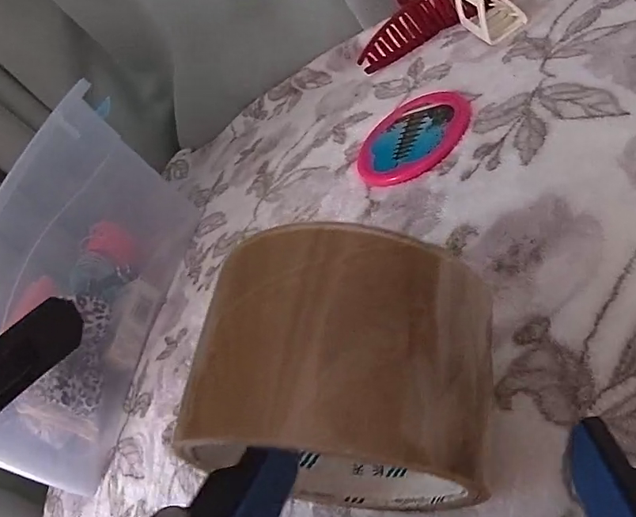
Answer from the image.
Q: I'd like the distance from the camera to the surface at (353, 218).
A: 25.7 centimetres
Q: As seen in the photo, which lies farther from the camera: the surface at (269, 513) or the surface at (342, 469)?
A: the surface at (342, 469)
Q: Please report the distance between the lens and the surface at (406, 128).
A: 27.0 centimetres
